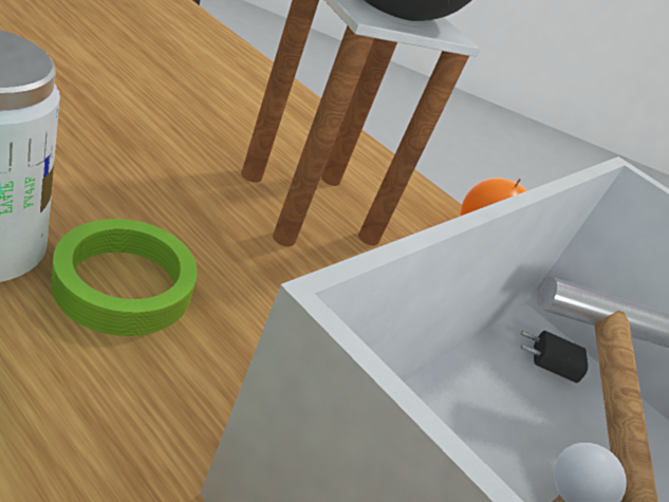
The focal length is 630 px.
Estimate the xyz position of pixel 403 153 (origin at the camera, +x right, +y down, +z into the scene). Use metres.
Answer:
(0.062, -0.087, 0.566)

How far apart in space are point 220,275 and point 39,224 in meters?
0.14

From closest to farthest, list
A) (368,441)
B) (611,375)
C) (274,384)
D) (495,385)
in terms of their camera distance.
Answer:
(368,441) < (274,384) < (611,375) < (495,385)

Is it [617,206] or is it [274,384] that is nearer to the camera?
[274,384]

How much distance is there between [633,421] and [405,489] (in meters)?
0.25

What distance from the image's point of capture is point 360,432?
0.849 ft

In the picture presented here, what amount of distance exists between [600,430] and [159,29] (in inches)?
28.41

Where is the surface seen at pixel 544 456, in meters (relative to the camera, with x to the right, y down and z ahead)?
(0.160, 0.156, 0.480)

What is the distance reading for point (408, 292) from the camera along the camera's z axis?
36.0 centimetres

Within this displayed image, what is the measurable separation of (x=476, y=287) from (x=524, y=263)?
8.0 centimetres

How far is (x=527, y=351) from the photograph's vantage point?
55.8 cm

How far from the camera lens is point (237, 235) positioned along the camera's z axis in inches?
22.30

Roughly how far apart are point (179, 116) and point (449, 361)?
395 millimetres

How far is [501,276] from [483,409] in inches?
4.17

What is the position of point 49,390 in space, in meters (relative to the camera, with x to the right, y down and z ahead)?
(-0.175, 0.086, 0.387)

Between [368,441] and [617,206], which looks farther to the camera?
[617,206]

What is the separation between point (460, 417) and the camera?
1.579 ft

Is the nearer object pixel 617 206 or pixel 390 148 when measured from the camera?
pixel 617 206

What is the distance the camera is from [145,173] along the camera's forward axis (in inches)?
23.27

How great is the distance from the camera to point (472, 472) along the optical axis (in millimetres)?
227

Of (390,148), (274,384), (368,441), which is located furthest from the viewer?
(390,148)

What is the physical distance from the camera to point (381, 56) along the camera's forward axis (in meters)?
0.60

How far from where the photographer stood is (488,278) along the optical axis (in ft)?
1.53
